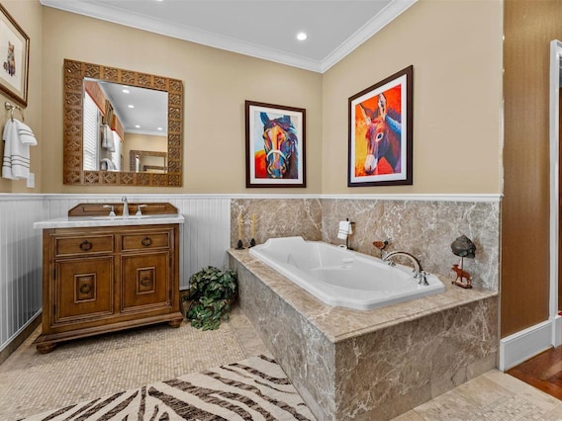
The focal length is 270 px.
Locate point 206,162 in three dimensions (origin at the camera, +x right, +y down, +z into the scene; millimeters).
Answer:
(-789, -508, 2913)

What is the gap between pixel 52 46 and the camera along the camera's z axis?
2374 mm

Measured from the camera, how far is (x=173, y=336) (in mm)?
2122

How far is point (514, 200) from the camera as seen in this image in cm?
171

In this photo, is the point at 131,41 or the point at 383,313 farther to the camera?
the point at 131,41

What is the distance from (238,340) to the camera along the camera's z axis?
2062mm

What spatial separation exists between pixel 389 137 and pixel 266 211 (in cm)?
151

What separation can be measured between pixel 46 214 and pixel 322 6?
2.98m

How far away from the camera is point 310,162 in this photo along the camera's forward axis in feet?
11.3

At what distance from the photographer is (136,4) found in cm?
243

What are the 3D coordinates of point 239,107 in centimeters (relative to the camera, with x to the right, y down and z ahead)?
(-45, -115, 305)

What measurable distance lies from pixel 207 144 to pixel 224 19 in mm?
1182

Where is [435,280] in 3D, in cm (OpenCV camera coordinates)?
(100, 45, 175)

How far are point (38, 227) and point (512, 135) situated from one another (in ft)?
10.2

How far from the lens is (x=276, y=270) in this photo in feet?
7.00

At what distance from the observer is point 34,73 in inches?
87.2

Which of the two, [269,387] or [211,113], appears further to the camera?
[211,113]

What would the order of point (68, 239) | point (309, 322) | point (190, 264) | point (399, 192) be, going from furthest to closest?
1. point (190, 264)
2. point (399, 192)
3. point (68, 239)
4. point (309, 322)

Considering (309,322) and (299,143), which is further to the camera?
(299,143)

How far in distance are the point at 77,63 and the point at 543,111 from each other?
12.0ft

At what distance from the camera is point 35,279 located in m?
2.26

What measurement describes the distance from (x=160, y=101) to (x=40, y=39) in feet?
3.21

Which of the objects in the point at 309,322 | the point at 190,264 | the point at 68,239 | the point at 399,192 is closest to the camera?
the point at 309,322
